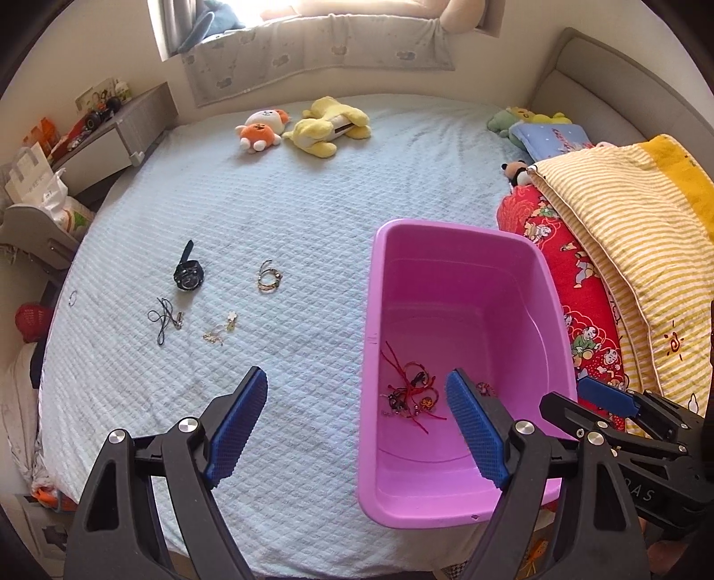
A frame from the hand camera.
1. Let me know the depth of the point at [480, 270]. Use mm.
398 mm.
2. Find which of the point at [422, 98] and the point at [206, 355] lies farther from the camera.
The point at [422, 98].
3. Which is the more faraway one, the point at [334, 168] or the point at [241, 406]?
The point at [334, 168].
